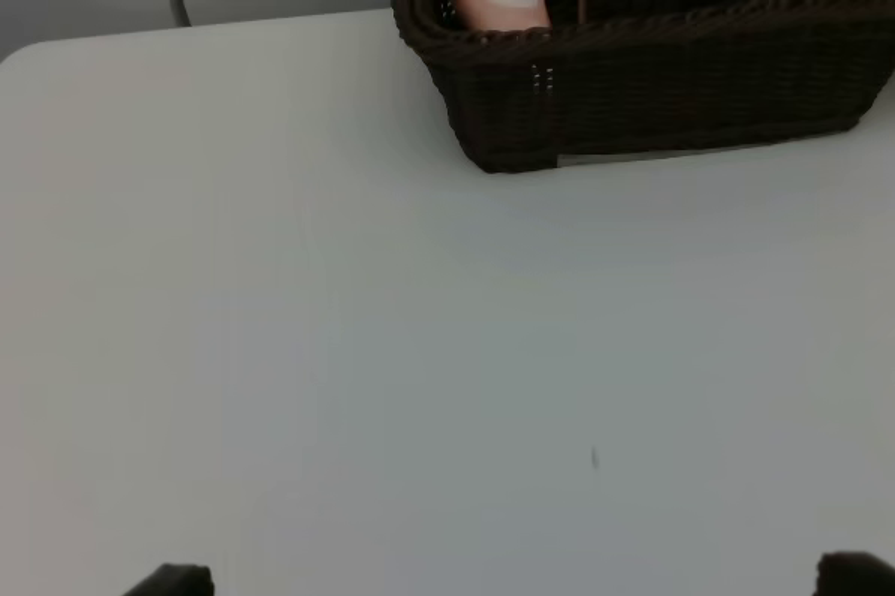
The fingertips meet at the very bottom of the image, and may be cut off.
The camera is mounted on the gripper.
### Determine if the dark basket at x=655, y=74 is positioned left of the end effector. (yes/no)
No

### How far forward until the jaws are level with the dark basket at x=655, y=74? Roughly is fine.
0.37 metres

